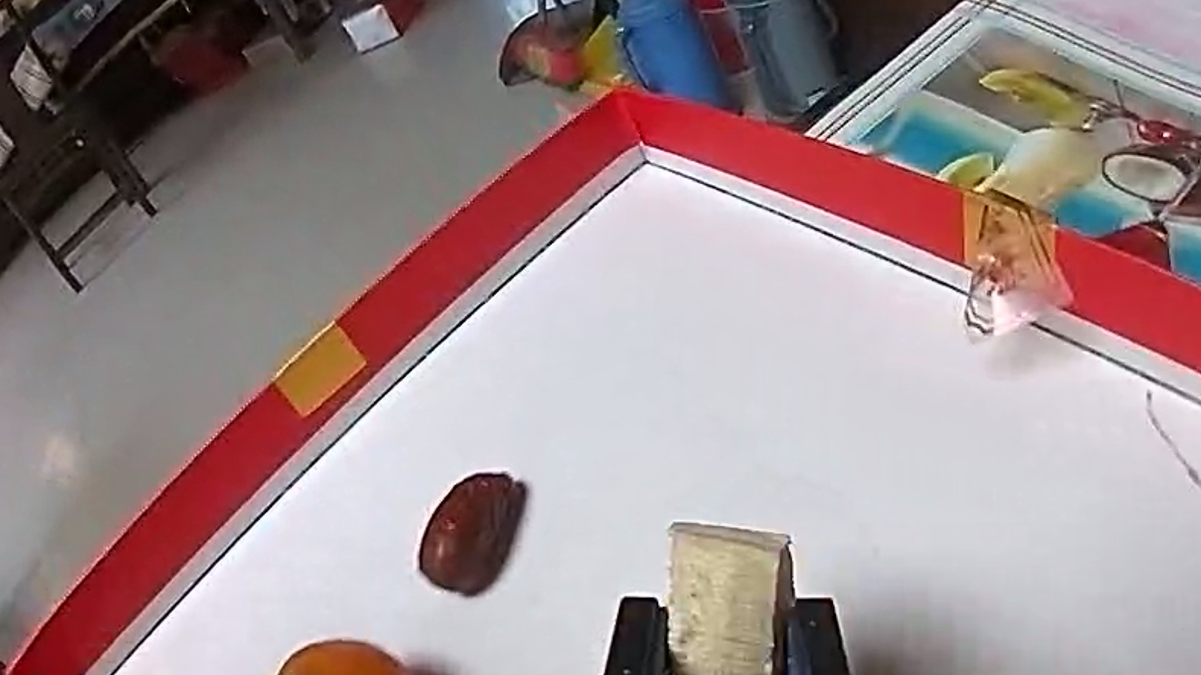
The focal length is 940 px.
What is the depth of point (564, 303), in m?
0.261
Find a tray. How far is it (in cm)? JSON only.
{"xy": [434, 329], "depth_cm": 26.3}
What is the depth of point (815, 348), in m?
0.223
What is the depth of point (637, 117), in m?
0.277
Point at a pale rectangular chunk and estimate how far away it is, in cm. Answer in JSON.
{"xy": [730, 617], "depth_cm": 11.5}
